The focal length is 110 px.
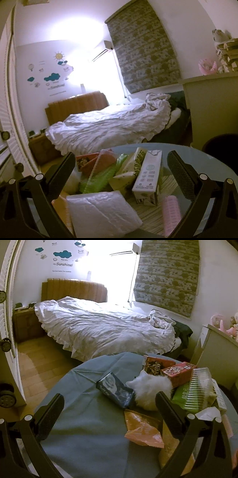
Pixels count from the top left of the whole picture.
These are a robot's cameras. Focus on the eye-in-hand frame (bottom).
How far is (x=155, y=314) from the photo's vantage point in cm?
161.6

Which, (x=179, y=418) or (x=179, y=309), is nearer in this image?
(x=179, y=418)

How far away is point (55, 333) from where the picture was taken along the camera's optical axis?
3.404 ft

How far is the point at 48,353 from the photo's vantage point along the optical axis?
47.44 inches

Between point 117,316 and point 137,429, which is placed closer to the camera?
point 137,429

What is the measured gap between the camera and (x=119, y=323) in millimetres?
1274

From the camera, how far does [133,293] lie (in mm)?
2062

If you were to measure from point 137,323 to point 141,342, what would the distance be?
91.9cm

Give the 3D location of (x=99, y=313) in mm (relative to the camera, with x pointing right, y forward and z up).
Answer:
(-290, 1586, 697)

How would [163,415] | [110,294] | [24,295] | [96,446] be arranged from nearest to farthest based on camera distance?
[163,415] < [96,446] < [24,295] < [110,294]

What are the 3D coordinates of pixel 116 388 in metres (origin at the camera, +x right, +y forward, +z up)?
(-0.005, 0.208, -0.055)

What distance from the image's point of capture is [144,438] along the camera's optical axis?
0.124 metres

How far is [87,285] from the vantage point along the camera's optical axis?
2.010 metres

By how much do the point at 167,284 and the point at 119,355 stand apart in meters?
2.006

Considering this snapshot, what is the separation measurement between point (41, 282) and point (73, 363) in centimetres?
173.7

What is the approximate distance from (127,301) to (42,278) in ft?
6.040
